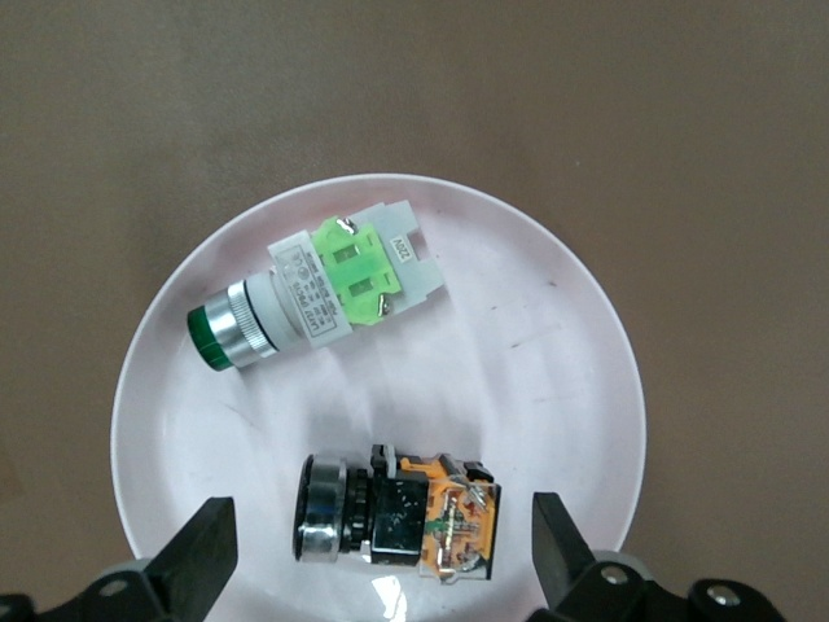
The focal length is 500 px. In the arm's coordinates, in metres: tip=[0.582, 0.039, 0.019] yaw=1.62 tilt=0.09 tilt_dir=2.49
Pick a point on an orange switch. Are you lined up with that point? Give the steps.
Orange switch: pixel (402, 508)
Going straight down, the gripper lands at: (387, 506)
Error right in the image ≈ 0.005 m
Error up in the image ≈ -0.001 m
Image right, in the arm's axes = (cos(yaw), sin(yaw)) = (cos(1.62), sin(1.62)) = (-0.049, 0.999)
Image up, in the arm's axes = (-sin(yaw), cos(yaw)) = (-0.999, -0.049)
Move = error right · image right + error up · image up = 0.005 · (-0.049, 0.999) + (-0.001) · (-0.999, -0.049) = (0.001, 0.005) m
Goal = tip + move = (0.582, 0.039) + (0.001, 0.005) = (0.583, 0.044) m
Length of the move = √(0.001² + 0.005²) = 0.005 m
Lined up (within 0.02 m)? 0.005 < 0.02, so yes
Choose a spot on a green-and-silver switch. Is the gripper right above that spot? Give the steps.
Green-and-silver switch: pixel (325, 288)
Going straight down, the gripper lands at: (387, 506)
Error right in the image ≈ -0.017 m
Error up in the image ≈ 0.072 m
Image right, in the arm's axes = (cos(yaw), sin(yaw)) = (cos(1.62), sin(1.62)) = (-0.049, 0.999)
Image up, in the arm's axes = (-sin(yaw), cos(yaw)) = (-0.999, -0.049)
Move = error right · image right + error up · image up = -0.017 · (-0.049, 0.999) + 0.072 · (-0.999, -0.049) = (-0.071, -0.021) m
Goal = tip + move = (0.582, 0.039) + (-0.071, -0.021) = (0.511, 0.018) m
Length of the move = √((-0.071)² + (-0.021)²) = 0.074 m
Lined up (within 0.02 m)? 0.074 ≥ 0.02, so no
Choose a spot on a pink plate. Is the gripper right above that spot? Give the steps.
Pink plate: pixel (556, 336)
Going straight down, the gripper lands at: (387, 506)
Error right in the image ≈ 0.066 m
Error up in the image ≈ 0.053 m
Image right, in the arm's axes = (cos(yaw), sin(yaw)) = (cos(1.62), sin(1.62)) = (-0.049, 0.999)
Image up, in the arm's axes = (-sin(yaw), cos(yaw)) = (-0.999, -0.049)
Move = error right · image right + error up · image up = 0.066 · (-0.049, 0.999) + 0.053 · (-0.999, -0.049) = (-0.056, 0.063) m
Goal = tip + move = (0.582, 0.039) + (-0.056, 0.063) = (0.526, 0.102) m
Length of the move = √((-0.056)² + 0.063²) = 0.084 m
Lined up (within 0.02 m)? 0.084 ≥ 0.02, so no
